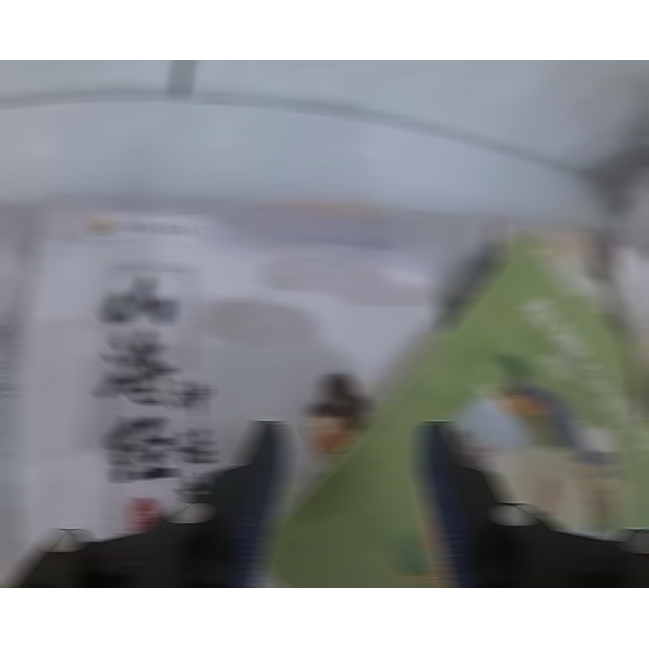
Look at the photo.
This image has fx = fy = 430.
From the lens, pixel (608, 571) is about 5.4 cm away.
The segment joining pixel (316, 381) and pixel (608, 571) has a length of 11.3 cm.
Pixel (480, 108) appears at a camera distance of 23.0 cm.
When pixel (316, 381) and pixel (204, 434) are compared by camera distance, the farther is pixel (316, 381).
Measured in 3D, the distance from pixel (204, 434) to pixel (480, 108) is 23.8 cm.
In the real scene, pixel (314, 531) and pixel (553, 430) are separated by 11.9 cm, point to point.
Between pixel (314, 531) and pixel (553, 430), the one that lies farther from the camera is pixel (553, 430).
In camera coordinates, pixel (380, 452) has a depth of 14.1 cm.
